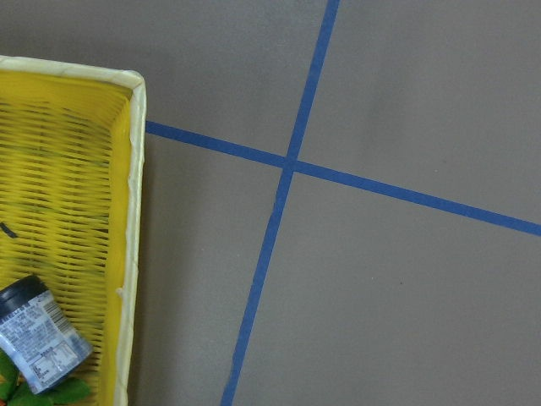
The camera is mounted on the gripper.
how far between the surface at (374, 260) and the surface at (524, 392)
7.9 inches
What is the depth value of the surface at (445, 205)?
14.0 inches
How far is the surface at (366, 273) from the surface at (172, 227)?
7.0 inches
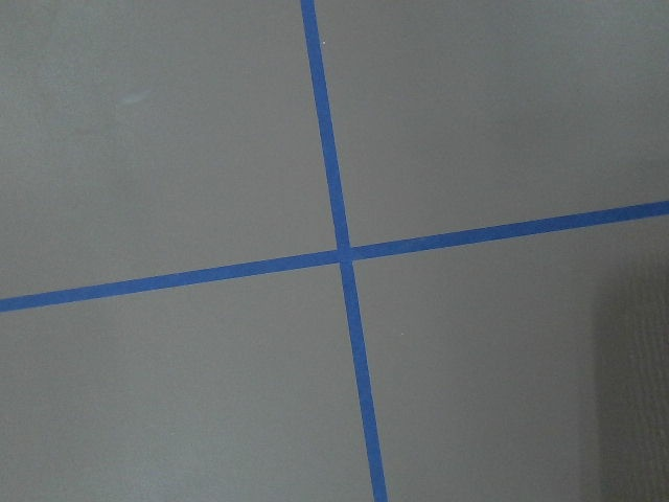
how far between the surface at (55, 207) and the surface at (540, 168)
14.7 inches
What is the depth value of the surface at (540, 168)?
14.0 inches
How far is the surface at (41, 311) from the surface at (221, 249)?
6.1 inches
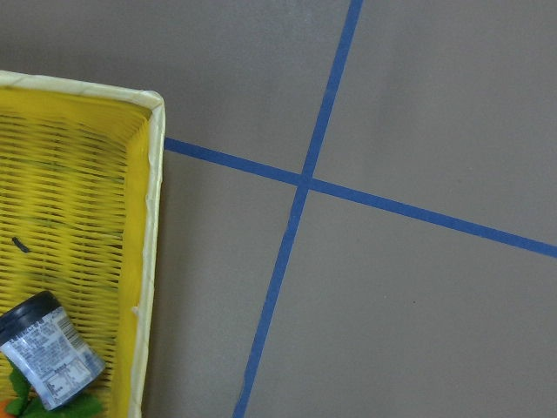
how far between the surface at (513, 86) and the surface at (162, 63)
12.2 inches
What is the depth value of the surface at (162, 63)?
13.2 inches
How far is the surface at (441, 230) from the surface at (213, 317)?
8.6 inches
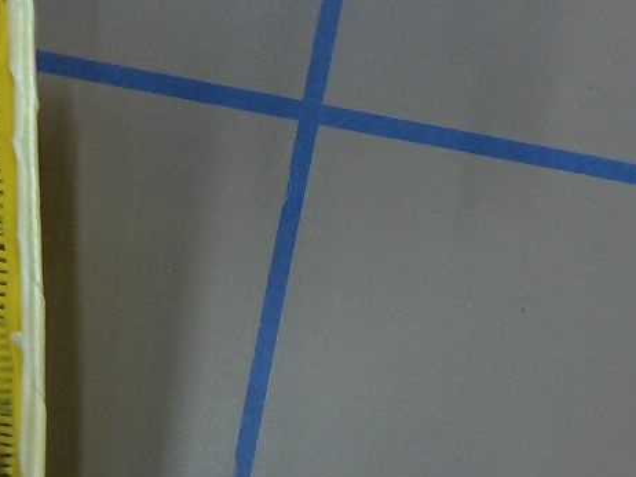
how far between the surface at (307, 259) and the surface at (145, 179)
3.6 inches
What is the depth value of the surface at (525, 319)?
13.0 inches
How far is the surface at (516, 161) from the surface at (163, 150)?
7.0 inches
